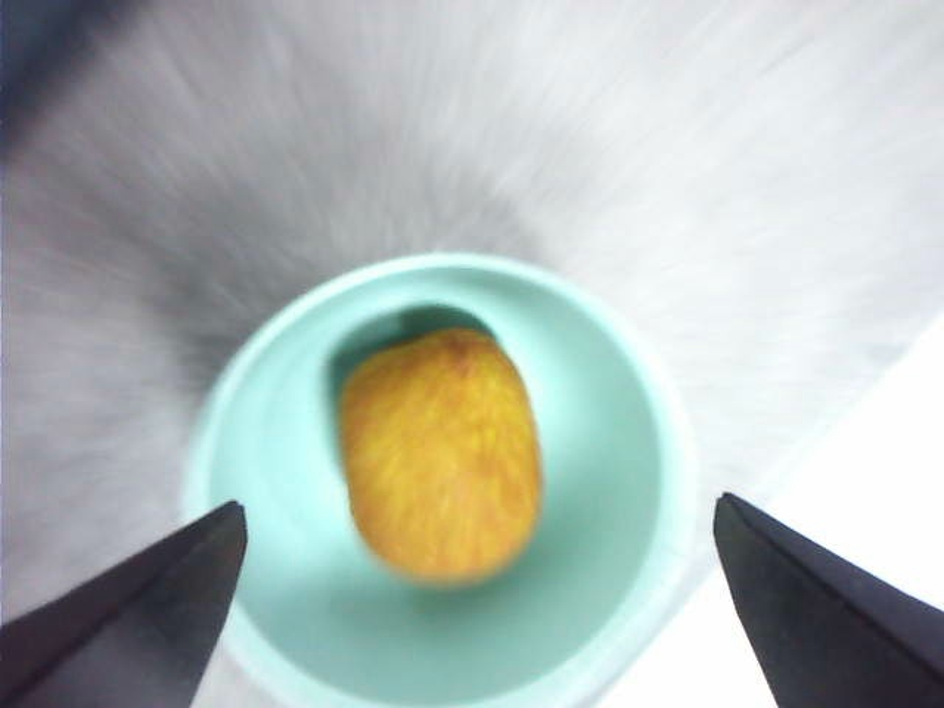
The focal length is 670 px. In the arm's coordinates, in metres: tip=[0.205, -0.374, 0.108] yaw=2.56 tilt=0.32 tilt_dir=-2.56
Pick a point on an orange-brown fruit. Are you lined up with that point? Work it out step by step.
Orange-brown fruit: at (441, 450)
Spot straight below the gripper: (463, 460)
Offset right in the image ≈ -0.006 m
Offset up in the image ≈ 0.003 m
Image right, in the arm's axes = (cos(yaw), sin(yaw)) = (cos(2.56), sin(2.56)) = (-0.836, 0.549)
Image up, in the arm's axes = (-sin(yaw), cos(yaw)) = (-0.549, -0.836)
Move = offset right * image right + offset up * image up = -0.006 * (-0.836, 0.549) + 0.003 * (-0.549, -0.836) = (0.003, -0.006) m
New position = tip + move = (0.205, -0.374) + (0.003, -0.006) = (0.208, -0.380) m
Distance to move = sqrt(0.003^2 + (-0.006)^2) = 0.007 m
Lined up (within 0.02 m)? 0.007 < 0.02, so yes
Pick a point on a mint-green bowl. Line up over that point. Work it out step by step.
Mint-green bowl: at (620, 441)
Spot straight below the gripper: (463, 460)
Offset right in the image ≈ 0.044 m
Offset up in the image ≈ 0.002 m
Image right, in the arm's axes = (cos(yaw), sin(yaw)) = (cos(2.56), sin(2.56)) = (-0.836, 0.549)
Image up, in the arm's axes = (-sin(yaw), cos(yaw)) = (-0.549, -0.836)
Move = offset right * image right + offset up * image up = 0.044 * (-0.836, 0.549) + 0.002 * (-0.549, -0.836) = (-0.038, 0.022) m
New position = tip + move = (0.205, -0.374) + (-0.038, 0.022) = (0.167, -0.352) m
Distance to move = sqrt((-0.038)^2 + 0.022^2) = 0.044 m
Already lined up (within 0.02 m)? 0.044 >= 0.02, so no
